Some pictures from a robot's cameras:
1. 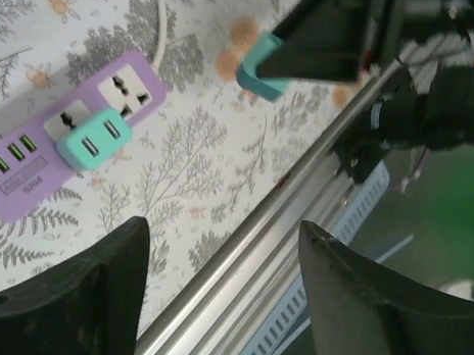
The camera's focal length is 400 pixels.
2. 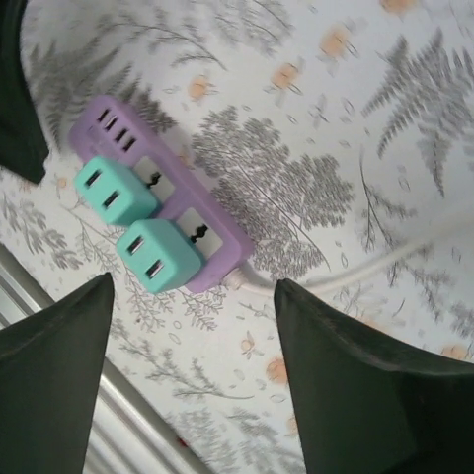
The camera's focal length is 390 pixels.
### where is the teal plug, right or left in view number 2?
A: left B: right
A

